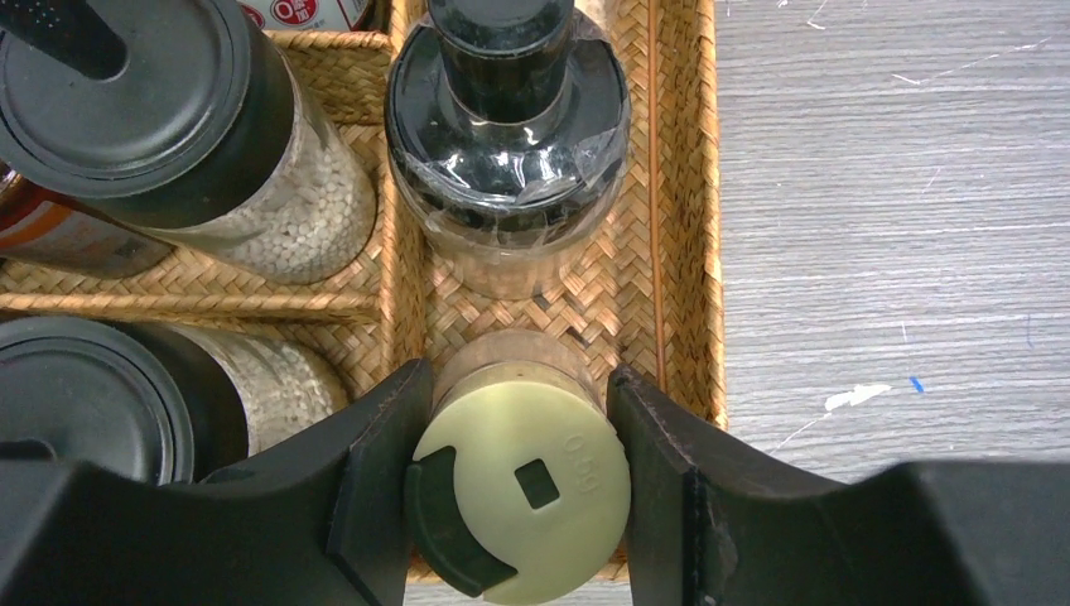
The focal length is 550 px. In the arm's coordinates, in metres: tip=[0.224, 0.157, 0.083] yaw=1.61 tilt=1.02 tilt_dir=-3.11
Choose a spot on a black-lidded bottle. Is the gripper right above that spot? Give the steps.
Black-lidded bottle: pixel (506, 94)
Where the gripper would land: (517, 375)
Offset right in the picture ≈ -0.002 m
Offset up in the picture ≈ 0.050 m
Picture right, in the arm's axes = (cos(yaw), sin(yaw)) = (cos(1.61), sin(1.61)) = (-0.039, 0.999)
Picture up, in the arm's axes = (-sin(yaw), cos(yaw)) = (-0.999, -0.039)
Move = offset right × picture right + offset up × picture up = -0.002 × (-0.039, 0.999) + 0.050 × (-0.999, -0.039) = (-0.050, -0.004) m
Target = tip + move = (0.224, 0.157) + (-0.050, -0.004) = (0.174, 0.153) m
Distance to move = √((-0.050)² + (-0.004)²) = 0.050 m
Lined up (within 0.02 m)? 0.050 ≥ 0.02, so no
